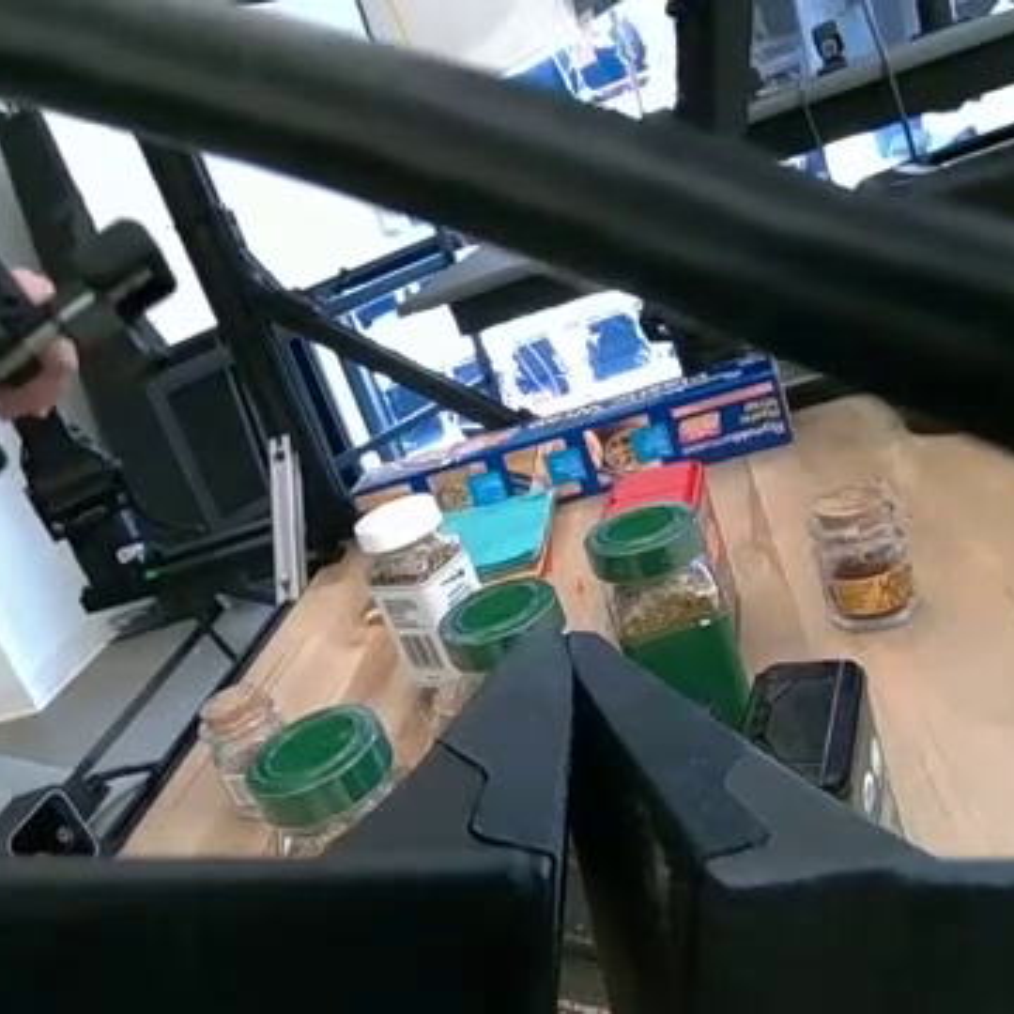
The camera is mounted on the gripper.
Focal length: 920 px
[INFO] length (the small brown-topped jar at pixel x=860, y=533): 6.6 cm.
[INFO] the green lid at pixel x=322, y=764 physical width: 4.2 cm.
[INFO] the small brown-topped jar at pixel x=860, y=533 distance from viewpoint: 41.5 cm.
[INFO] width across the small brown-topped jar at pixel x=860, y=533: 3.9 cm.
